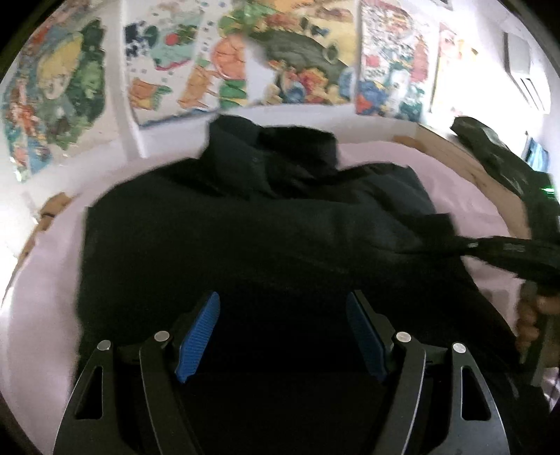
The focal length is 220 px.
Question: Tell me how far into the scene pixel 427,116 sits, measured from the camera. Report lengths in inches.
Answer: roughly 20 in

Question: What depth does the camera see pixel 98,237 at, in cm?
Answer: roughly 20 cm

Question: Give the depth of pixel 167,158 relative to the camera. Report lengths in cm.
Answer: roughly 37 cm

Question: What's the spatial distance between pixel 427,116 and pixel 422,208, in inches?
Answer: roughly 20 in

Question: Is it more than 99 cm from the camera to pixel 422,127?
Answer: no

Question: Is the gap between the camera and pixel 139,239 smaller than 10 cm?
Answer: no

